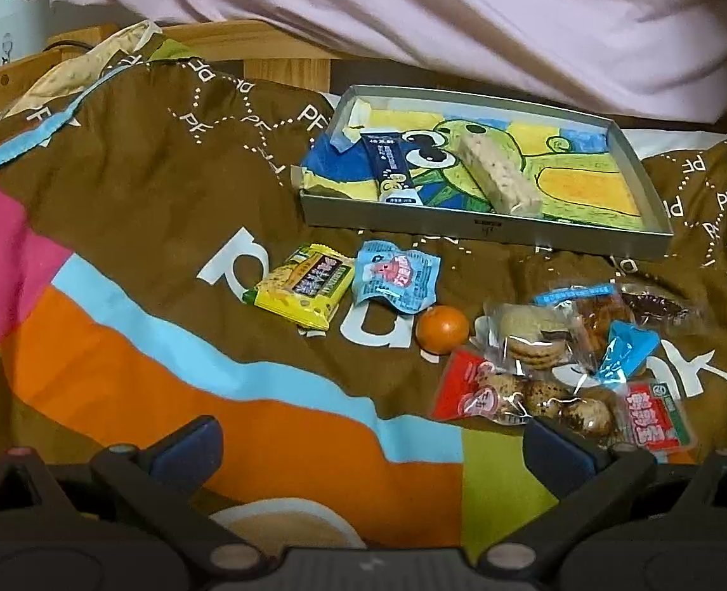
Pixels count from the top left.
| the small orange @ (441,327) distance from lens (centimeters) | 29.1 |
| range delta the shallow grey tray @ (481,232) minus the brown patterned blanket @ (134,195) (centimeters) | 8.2 |
| depth diff the blue pouch @ (396,274) - the point at (564,346) (centimeters) | 6.4 |
| the yellow packet @ (303,285) distance from viewpoint (centimeters) | 31.8 |
| the point at (671,160)-the point at (636,400) closer to camera | point at (636,400) |
| the point at (232,555) camera distance (centimeters) | 5.9 |
